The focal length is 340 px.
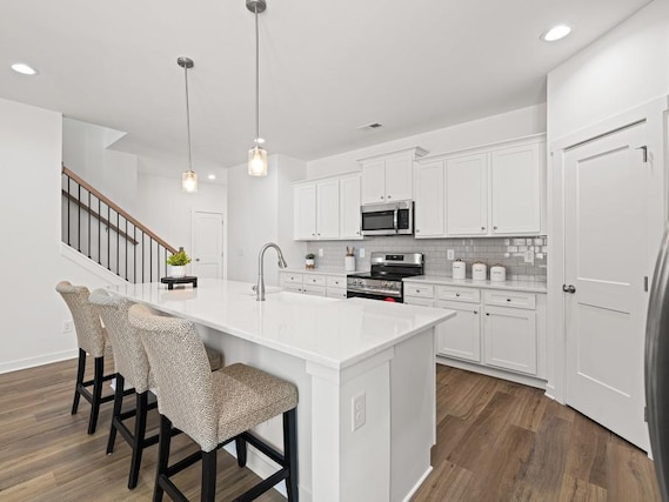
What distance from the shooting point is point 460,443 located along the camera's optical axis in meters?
2.19

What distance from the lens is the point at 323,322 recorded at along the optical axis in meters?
1.63

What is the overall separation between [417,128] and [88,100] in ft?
11.6

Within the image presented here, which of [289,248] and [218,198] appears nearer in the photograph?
[289,248]

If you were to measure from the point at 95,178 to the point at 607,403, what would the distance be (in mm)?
6312

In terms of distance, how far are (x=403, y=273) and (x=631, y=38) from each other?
113 inches

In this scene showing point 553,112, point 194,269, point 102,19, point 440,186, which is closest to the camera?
point 102,19

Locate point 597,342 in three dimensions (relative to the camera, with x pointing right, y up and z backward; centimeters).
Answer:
(187, -65, -251)

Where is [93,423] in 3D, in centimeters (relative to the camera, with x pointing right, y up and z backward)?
(-163, -116, -220)

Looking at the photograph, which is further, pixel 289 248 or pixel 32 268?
pixel 289 248

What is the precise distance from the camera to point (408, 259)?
14.4ft

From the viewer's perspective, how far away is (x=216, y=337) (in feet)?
7.24

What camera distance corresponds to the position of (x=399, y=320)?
1.68 metres

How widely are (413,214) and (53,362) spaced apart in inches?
170

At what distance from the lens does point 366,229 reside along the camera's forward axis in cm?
453

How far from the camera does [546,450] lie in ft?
7.03

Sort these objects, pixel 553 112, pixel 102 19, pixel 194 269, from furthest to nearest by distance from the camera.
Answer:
1. pixel 194 269
2. pixel 553 112
3. pixel 102 19

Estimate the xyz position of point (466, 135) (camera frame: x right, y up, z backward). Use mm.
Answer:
(1519, 1336, -4006)

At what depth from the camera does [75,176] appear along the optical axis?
3.90 meters

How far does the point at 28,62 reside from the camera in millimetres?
2573

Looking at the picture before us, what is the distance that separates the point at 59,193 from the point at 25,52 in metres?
1.57

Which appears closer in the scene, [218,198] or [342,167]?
[342,167]

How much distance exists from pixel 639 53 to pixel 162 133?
4.56 meters
